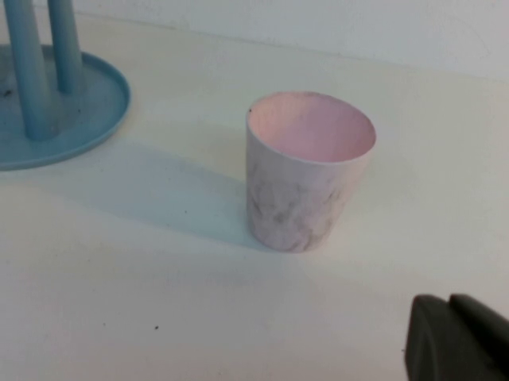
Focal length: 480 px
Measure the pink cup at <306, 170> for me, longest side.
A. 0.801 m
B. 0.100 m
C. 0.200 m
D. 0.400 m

B. 0.100 m

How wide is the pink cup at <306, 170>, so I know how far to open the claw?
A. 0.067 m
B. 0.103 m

A. 0.067 m

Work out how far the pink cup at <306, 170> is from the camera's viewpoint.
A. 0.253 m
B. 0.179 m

A. 0.253 m

